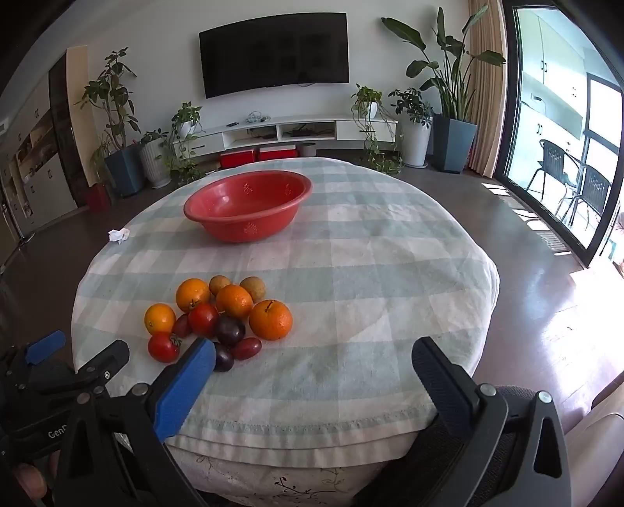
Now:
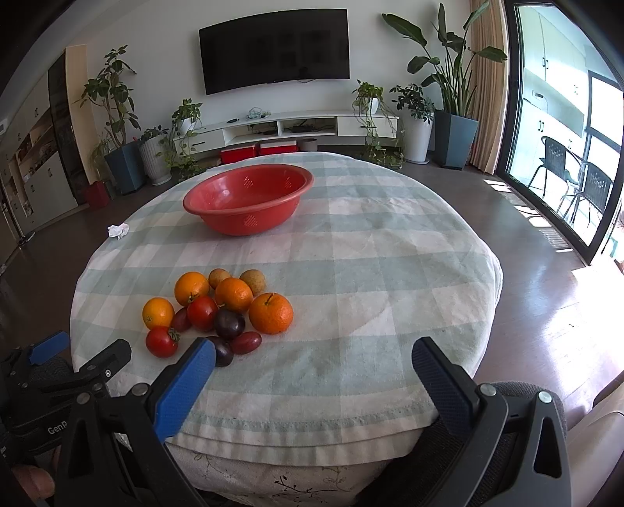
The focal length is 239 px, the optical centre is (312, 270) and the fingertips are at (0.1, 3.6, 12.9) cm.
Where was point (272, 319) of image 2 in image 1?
[271, 326]
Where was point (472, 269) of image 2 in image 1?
[469, 276]
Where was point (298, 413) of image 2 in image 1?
[297, 418]
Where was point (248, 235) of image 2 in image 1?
[248, 242]
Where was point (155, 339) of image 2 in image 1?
[158, 345]
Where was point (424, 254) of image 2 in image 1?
[422, 261]
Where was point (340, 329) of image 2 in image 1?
[338, 336]
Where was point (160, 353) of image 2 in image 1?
[162, 358]
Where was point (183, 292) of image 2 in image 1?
[185, 299]
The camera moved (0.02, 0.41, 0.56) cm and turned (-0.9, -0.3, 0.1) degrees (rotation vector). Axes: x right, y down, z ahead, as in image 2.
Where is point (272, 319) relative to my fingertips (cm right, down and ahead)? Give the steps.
Same point in image 1: (271, 326)
Lens distortion: small
Corrected for the turn = (271, 326) rotated by (0.9, 0.3, -0.1) degrees = (273, 322)
Parallax in y = 322 - 319 = 3 px, too small to triangulate
Estimated depth: about 19.5 cm
Right of the camera: about -3.4 cm
Down from the camera: about 4.1 cm
Offset = (right, down, depth) - fingertips = (-3.4, 4.1, 19.5) - (0.1, 3.6, 12.9) = (-3.5, 0.5, 6.6) cm
Would the fingertips close on that exact spot? no
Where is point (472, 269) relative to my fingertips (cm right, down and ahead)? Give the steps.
Same point in image 1: (469, 276)
Lens distortion: too large to triangulate
Estimated depth: about 24.7 cm
Right of the camera: about 19.7 cm
Down from the camera: about -0.2 cm
Offset = (right, down, depth) - fingertips = (19.7, -0.2, 24.7) - (0.1, 3.6, 12.9) = (19.6, -3.8, 11.8) cm
Would the fingertips close on that exact spot? no
